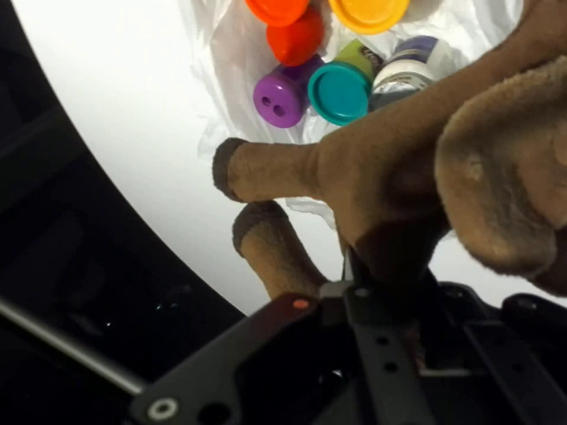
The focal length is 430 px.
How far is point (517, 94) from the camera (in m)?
0.101
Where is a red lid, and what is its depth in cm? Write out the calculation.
Position in the image: (293, 40)
Edge pixels: (272, 51), (323, 26)
Apparent size = √((323 - 272)² + (51 - 26)²) = 57 px
Physical size ≈ 4.3 cm
Depth = focal length · physical size / apparent size = 430 · 4.3 / 57 = 32.4 cm
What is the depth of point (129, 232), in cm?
248.6
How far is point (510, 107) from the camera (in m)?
0.101
